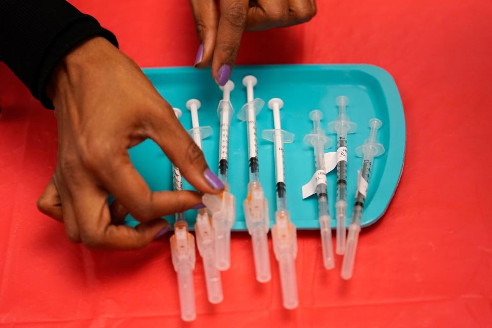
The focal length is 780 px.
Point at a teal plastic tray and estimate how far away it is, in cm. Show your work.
Position in the image: (294, 120)
Endpoints: (132, 148), (405, 136)
Apparent size = sqrt((405 - 132)^2 + (148 - 136)^2) = 273 px
Real size: about 22.4 cm
Depth = focal length * real size / apparent size = 780 * 22.4 / 273 = 64.0 cm
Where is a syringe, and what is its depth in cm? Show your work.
Position in the image: (183, 252)
Endpoints: (174, 108), (188, 320)
Apparent size = sqrt((188 - 174)^2 + (320 - 108)^2) = 212 px
Real size: about 15.0 cm
Depth = focal length * real size / apparent size = 780 * 15.0 / 212 = 55.2 cm
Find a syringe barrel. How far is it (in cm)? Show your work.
Position in the image: (224, 138)
Endpoints: (223, 181), (225, 101)
Apparent size = sqrt((225 - 223)^2 + (181 - 101)^2) = 80 px
Real size: about 6.3 cm
Depth = focal length * real size / apparent size = 780 * 6.3 / 80 = 61.4 cm
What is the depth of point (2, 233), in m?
0.597
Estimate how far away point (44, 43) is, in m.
0.541
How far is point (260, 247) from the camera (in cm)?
54.1
